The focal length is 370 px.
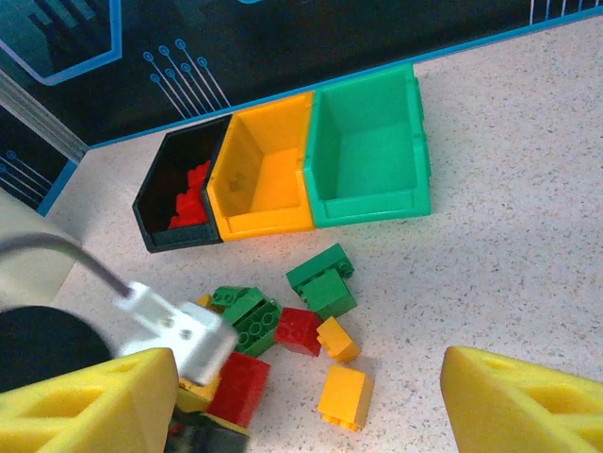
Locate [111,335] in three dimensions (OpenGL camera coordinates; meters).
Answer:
(-0.248, -0.136, -0.475)

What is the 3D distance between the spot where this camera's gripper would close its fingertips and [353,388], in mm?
222

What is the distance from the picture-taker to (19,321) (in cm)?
13.7

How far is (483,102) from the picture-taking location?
449 mm

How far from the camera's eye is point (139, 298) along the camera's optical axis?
0.206 meters

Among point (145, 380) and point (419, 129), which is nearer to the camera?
point (145, 380)

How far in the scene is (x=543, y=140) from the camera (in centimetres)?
38.6

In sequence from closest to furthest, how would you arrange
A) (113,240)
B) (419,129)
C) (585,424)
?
(585,424) → (419,129) → (113,240)

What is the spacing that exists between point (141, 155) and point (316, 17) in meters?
0.412

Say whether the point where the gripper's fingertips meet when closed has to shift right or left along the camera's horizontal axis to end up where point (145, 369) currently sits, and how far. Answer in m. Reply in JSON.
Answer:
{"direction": "left", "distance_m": 0.035}

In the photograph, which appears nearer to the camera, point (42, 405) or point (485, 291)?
point (42, 405)

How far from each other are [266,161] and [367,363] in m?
0.326

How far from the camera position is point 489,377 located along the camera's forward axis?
72 mm

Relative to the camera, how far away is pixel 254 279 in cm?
43.3

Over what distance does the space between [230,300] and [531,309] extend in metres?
0.280

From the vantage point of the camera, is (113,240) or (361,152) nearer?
(361,152)

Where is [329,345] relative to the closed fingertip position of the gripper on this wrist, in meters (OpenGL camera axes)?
(0.022, -0.066, -0.227)

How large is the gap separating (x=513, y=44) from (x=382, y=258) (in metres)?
0.353

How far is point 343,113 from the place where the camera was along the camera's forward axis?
18.67 inches

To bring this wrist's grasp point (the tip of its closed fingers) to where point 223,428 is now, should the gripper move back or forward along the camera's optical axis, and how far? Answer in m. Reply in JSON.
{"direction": "forward", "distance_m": 0.147}

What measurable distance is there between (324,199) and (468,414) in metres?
0.332

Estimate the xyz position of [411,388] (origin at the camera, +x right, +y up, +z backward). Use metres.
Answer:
(0.090, -0.131, -0.304)

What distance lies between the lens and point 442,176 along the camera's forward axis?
410 mm

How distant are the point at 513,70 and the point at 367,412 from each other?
43.8 centimetres

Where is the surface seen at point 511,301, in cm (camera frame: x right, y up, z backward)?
(17.7, -6.0, -31.1)

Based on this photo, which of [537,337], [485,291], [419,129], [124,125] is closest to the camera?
[537,337]

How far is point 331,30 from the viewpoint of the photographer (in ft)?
1.853
